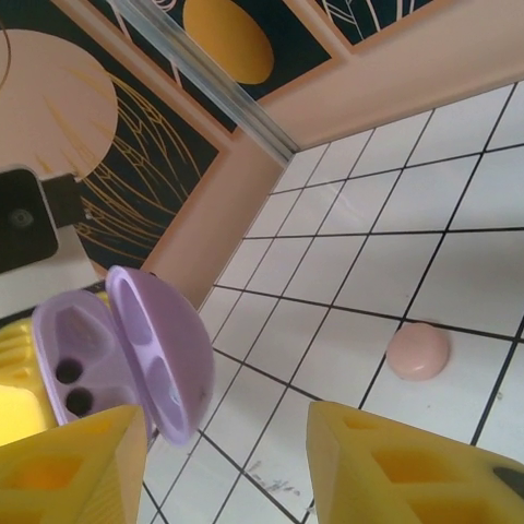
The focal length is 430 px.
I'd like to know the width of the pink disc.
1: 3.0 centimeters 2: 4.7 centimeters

2: 4.7 centimeters

